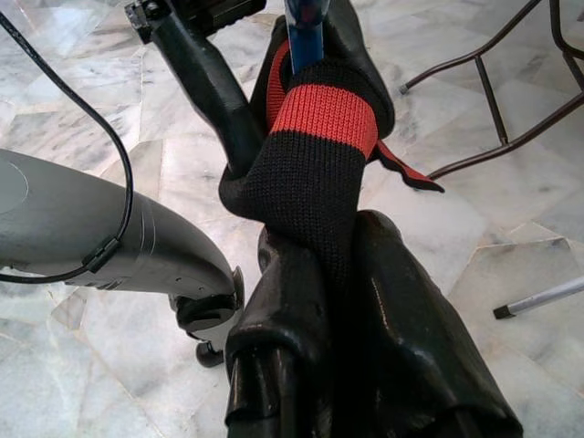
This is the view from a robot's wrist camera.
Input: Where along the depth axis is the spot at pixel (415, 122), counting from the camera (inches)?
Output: 44.6in.
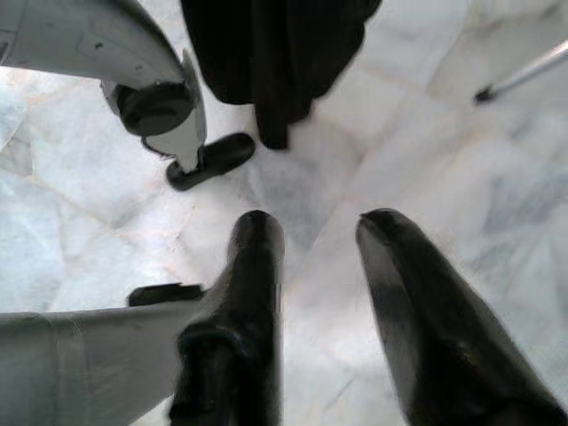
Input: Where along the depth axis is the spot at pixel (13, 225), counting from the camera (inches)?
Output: 29.4in.
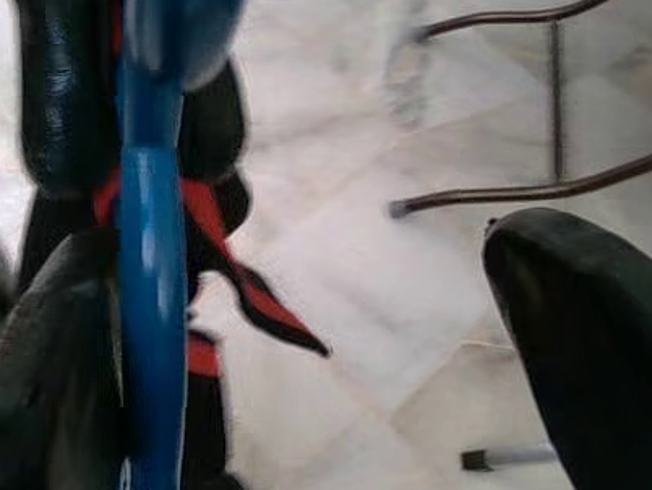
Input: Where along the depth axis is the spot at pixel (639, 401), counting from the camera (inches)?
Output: 2.8in.
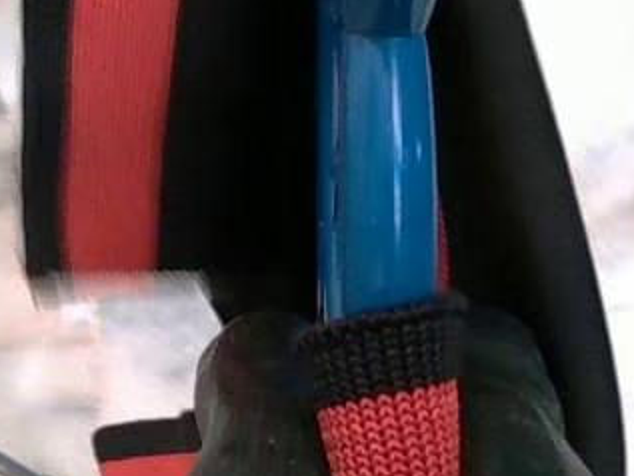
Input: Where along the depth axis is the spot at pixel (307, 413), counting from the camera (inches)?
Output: 2.6in.
